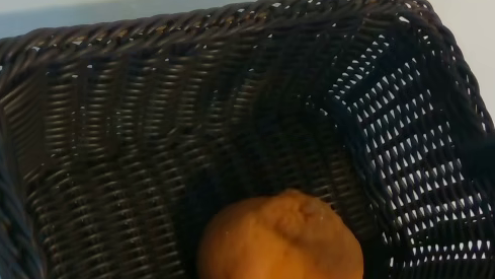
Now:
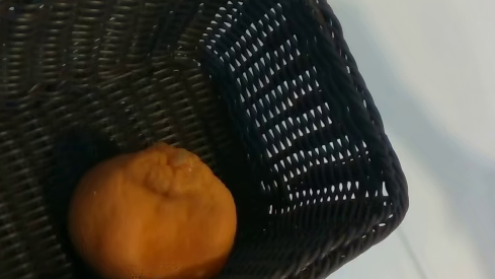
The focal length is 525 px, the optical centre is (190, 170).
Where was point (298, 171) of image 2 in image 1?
[423, 226]
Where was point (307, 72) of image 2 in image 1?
[439, 127]
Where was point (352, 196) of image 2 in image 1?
[483, 255]
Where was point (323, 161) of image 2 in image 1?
[452, 218]
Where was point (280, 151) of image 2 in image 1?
[406, 204]
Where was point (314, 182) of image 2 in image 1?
[441, 237]
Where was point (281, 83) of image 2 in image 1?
[411, 136]
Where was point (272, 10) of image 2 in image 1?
[406, 65]
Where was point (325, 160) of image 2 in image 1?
[454, 217]
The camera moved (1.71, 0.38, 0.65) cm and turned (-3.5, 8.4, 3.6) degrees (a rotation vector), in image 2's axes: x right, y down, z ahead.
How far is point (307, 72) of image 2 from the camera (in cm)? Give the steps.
Same point in image 1: (439, 127)
Lens distortion: small
Corrected for the turn = (439, 127) rotated by (3.5, -8.4, -3.6) degrees = (348, 85)
Shift in x = 348 - 307 = 41 px
Pixels from centre = 348 - 190 = 158 px
Depth = (focal length · move right - pixels from centre · move ahead) / shift = (525 · 1.71 - 158 · 0.65) / 41 = (897.75 - 102.7) / 41 = 795.05 / 41 = 19.4 cm
